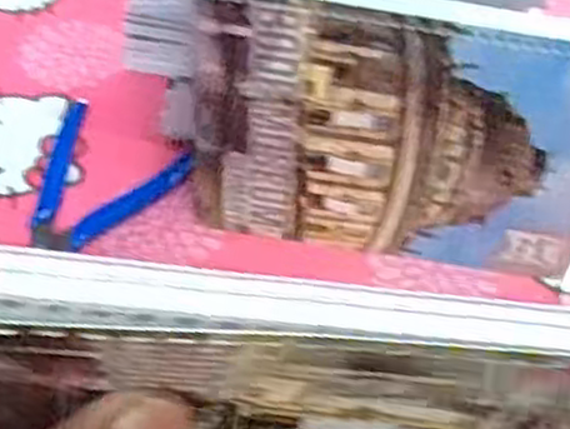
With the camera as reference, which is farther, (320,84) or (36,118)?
(36,118)

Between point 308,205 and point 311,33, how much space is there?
0.333 feet

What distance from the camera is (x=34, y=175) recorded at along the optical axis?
0.521 metres

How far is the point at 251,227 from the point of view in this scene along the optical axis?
0.494 metres

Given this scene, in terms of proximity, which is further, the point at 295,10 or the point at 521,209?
the point at 521,209

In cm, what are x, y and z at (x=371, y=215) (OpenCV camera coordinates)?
(4.5, 0.1, 47.8)

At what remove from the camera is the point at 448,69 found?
40.4 centimetres

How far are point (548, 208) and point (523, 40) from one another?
3.84 inches

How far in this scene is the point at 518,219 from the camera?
46.0 centimetres

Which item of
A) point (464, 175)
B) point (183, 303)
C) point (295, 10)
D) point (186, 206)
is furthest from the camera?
point (186, 206)

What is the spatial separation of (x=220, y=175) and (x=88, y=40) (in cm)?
17.5

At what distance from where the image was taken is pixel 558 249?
0.466 metres

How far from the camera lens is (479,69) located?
15.81 inches

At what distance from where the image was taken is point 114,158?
0.545 meters

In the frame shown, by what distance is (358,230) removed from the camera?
0.486 m

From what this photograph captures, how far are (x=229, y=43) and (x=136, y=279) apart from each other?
306 millimetres

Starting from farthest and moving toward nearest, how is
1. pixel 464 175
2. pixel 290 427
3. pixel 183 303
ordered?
pixel 464 175
pixel 290 427
pixel 183 303

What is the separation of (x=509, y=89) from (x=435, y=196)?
7.6 centimetres

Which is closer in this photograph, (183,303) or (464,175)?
(183,303)

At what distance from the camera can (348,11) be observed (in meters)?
0.402

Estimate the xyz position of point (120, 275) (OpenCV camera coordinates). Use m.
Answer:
(-0.023, 0.009, 0.131)

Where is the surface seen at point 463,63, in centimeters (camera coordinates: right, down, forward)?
(7.8, -6.6, 40.1)
